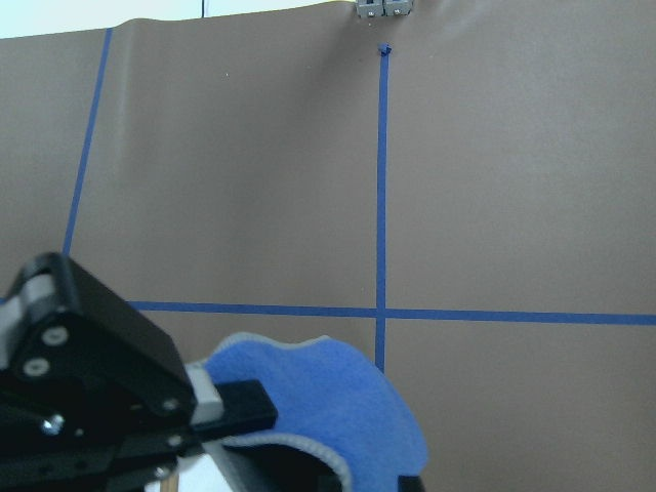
<question>Compute the depth difference, the surface at [7, 74] minus the surface at [503, 354].
A. 5.4 centimeters B. 14.0 centimeters C. 22.5 centimeters D. 8.7 centimeters</question>
<answer>C</answer>
<question>Is distance camera to the surface at [491, 392] smaller than 24 centimeters?
A. No B. Yes</question>
<answer>A</answer>
<question>In the actual world, the surface at [453, 261] is how far from the surface at [7, 74]?
A. 69.3 centimeters B. 149.8 centimeters C. 101.9 centimeters</question>
<answer>A</answer>
<question>From this vantage point, how far off is the surface at [612, 473]?
A. 20.3 centimeters B. 42.8 centimeters</question>
<answer>B</answer>
